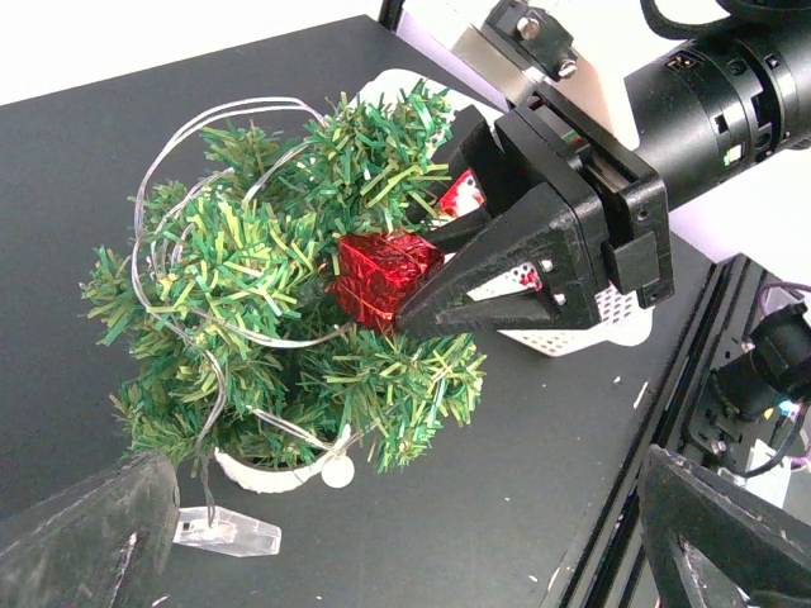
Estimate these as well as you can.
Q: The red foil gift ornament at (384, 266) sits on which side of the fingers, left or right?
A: left
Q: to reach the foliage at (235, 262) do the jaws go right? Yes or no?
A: no
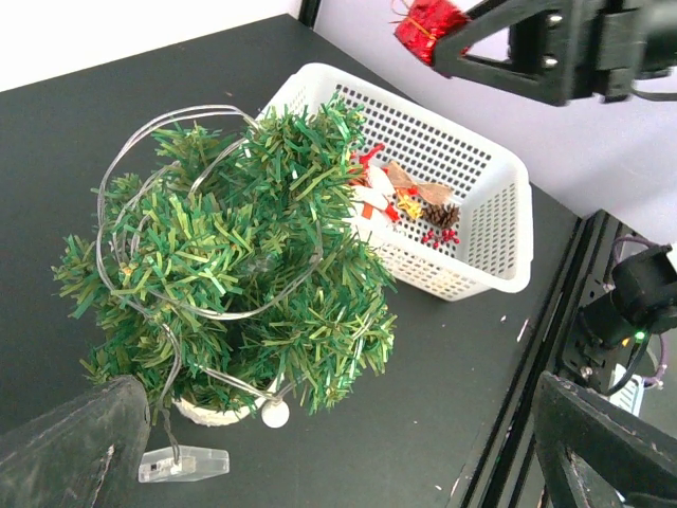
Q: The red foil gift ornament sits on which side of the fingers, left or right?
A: right
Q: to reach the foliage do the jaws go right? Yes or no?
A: no
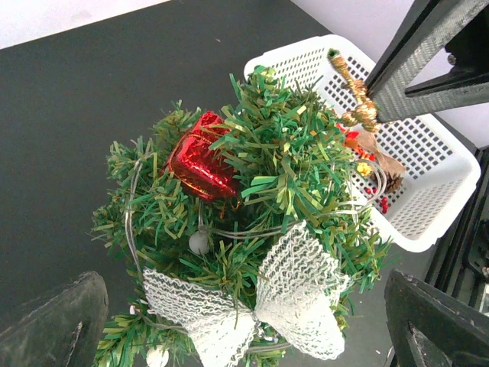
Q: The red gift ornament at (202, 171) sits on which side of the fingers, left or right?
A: left
